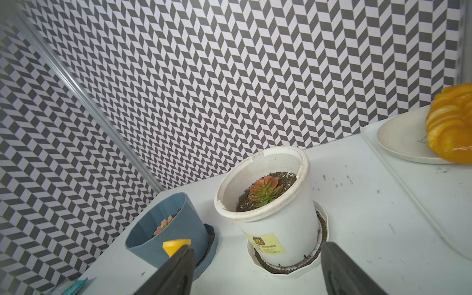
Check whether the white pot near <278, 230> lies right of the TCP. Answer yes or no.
Yes.

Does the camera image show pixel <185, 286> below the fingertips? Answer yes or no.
Yes.

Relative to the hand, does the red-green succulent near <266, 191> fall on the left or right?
Right.

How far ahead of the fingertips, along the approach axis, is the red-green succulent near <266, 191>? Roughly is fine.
165 millimetres.

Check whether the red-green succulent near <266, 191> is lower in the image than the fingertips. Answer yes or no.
No.

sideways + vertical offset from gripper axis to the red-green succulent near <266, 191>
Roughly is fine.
Right: 33 millimetres, then down: 94 millimetres.

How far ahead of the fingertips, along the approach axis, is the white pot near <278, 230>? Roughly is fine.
99 millimetres.

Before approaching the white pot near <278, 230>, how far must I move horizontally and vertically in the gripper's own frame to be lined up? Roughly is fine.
Right: 44 millimetres, then down: 104 millimetres.

